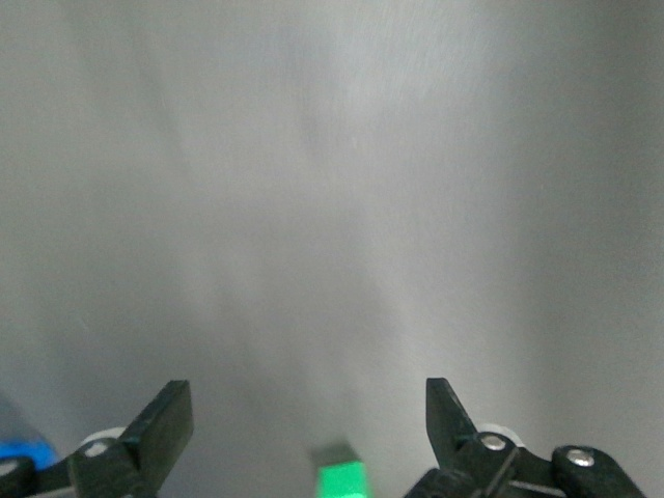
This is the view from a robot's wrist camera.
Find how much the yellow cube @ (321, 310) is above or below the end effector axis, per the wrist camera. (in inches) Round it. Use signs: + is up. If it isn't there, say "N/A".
N/A
